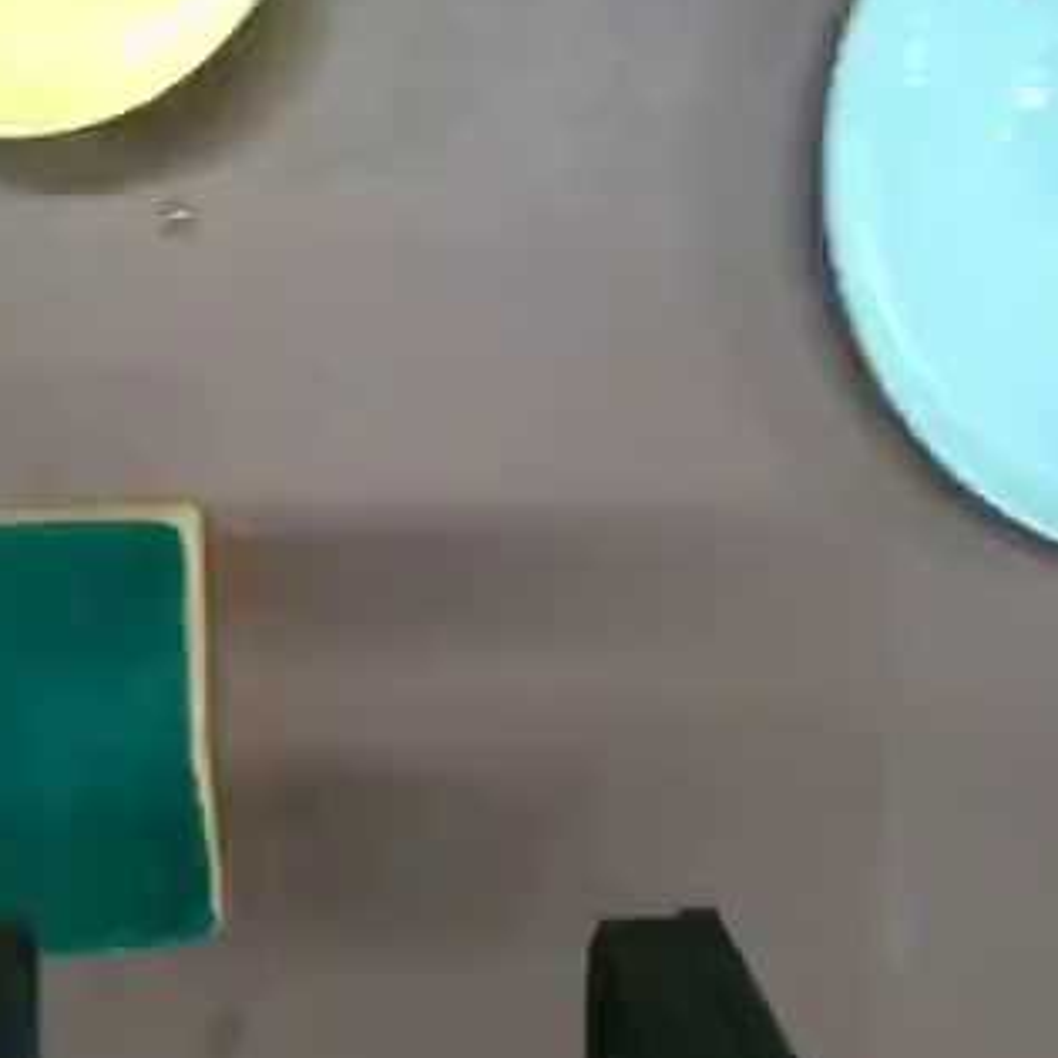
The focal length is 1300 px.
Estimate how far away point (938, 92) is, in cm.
28.7
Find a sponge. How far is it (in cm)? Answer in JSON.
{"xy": [52, 626], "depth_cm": 28.9}
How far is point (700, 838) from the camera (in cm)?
32.2
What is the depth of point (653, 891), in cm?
32.5
